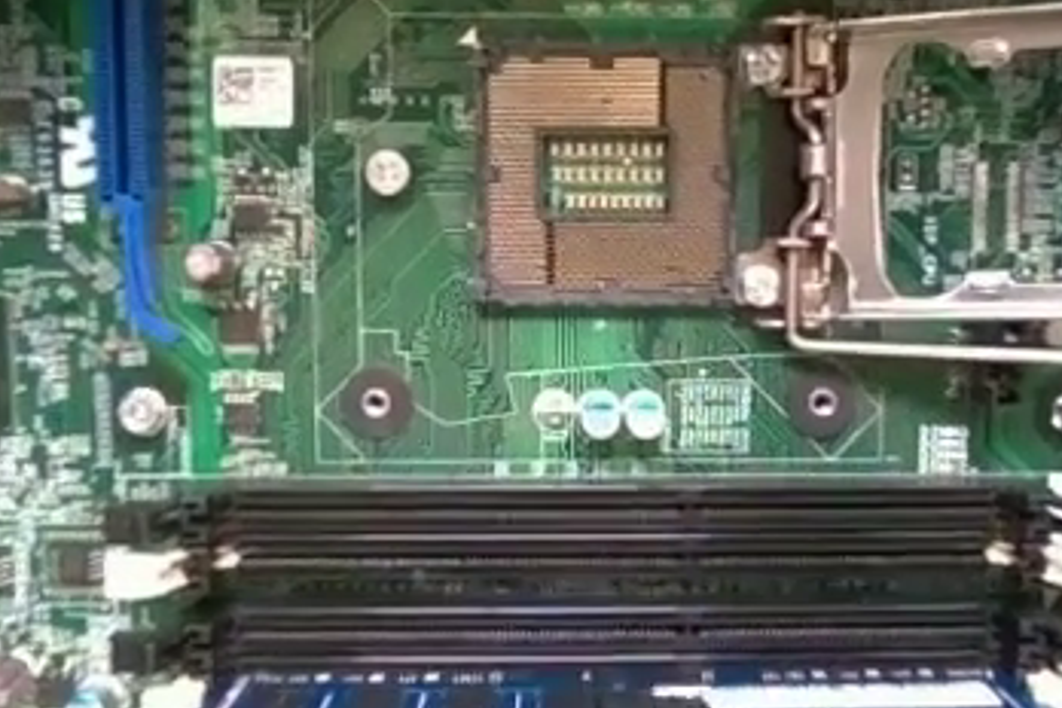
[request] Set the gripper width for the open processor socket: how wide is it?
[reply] approx. 40 mm
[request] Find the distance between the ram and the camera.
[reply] approx. 193 mm
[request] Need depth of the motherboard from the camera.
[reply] approx. 202 mm
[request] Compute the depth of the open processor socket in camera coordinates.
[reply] approx. 199 mm
